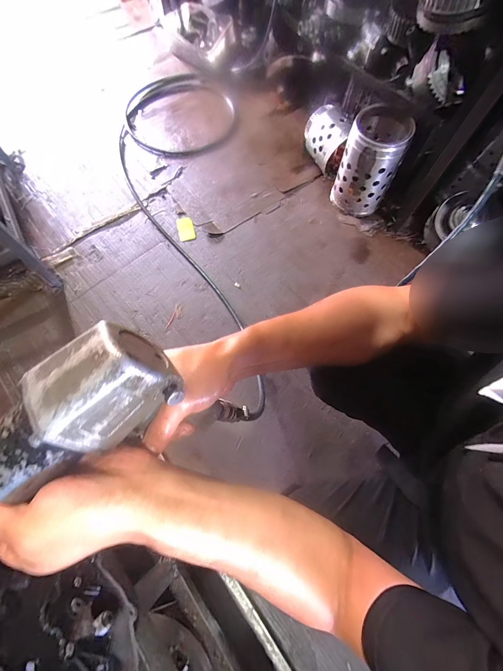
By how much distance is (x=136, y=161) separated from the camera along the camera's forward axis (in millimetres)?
1058

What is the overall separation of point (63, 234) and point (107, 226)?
142 millimetres

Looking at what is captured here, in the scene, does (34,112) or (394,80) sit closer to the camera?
(394,80)

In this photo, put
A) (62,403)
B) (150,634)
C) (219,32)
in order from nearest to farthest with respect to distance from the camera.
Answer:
1. (62,403)
2. (150,634)
3. (219,32)

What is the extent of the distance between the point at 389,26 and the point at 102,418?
37.79 inches

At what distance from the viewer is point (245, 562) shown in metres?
0.249

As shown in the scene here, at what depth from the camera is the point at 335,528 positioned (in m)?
0.329

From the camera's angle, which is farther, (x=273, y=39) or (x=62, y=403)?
(x=273, y=39)

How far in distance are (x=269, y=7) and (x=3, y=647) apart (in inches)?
55.38

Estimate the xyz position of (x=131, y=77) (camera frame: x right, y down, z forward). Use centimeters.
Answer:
(-56.4, -121.4, 136.8)

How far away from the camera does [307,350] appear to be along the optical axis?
1.078 feet

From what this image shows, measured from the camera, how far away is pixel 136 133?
1104 millimetres

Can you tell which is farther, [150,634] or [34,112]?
[34,112]

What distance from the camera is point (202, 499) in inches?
9.26

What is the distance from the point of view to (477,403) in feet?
0.992

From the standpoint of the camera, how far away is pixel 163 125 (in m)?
1.135

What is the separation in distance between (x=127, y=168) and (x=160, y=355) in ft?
3.524

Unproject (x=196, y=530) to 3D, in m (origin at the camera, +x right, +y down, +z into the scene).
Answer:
(-0.044, 0.154, 0.230)

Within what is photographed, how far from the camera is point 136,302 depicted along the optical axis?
867 mm

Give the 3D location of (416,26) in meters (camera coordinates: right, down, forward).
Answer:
(0.344, -0.644, 0.605)

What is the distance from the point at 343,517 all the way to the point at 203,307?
634mm

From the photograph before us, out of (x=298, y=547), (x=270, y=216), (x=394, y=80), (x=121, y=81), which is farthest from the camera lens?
(x=121, y=81)

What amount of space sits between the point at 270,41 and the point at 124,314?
107.5 cm
